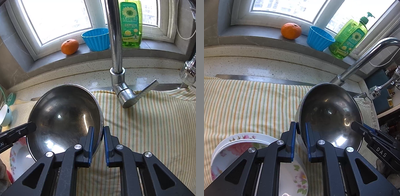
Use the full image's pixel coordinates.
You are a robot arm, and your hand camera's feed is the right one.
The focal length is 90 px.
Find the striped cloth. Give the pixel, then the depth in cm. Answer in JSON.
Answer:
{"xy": [242, 105], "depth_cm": 18.4}

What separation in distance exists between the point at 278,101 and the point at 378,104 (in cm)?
56.3

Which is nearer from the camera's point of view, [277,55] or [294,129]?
[294,129]

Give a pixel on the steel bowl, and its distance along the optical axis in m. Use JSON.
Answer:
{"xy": [330, 114], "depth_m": 0.182}

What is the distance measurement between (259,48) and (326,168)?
35.6cm

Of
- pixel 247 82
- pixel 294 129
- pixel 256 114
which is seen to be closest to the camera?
pixel 294 129

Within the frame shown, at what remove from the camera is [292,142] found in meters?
0.079

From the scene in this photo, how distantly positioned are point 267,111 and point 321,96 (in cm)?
12.6

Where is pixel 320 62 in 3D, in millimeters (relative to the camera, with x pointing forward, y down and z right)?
(380, -152, 80)

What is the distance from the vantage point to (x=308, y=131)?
0.096 metres

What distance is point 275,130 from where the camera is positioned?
190mm

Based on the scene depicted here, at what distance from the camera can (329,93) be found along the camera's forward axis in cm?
17.8

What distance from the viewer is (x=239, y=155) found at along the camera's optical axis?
10.6cm

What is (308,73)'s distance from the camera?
373mm

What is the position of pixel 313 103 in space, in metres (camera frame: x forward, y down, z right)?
(0.169, 0.010, 0.021)

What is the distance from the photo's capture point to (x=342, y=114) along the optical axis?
18.5 cm

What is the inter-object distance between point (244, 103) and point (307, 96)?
150 mm

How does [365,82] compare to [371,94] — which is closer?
[371,94]

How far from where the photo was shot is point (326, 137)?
16.4 cm
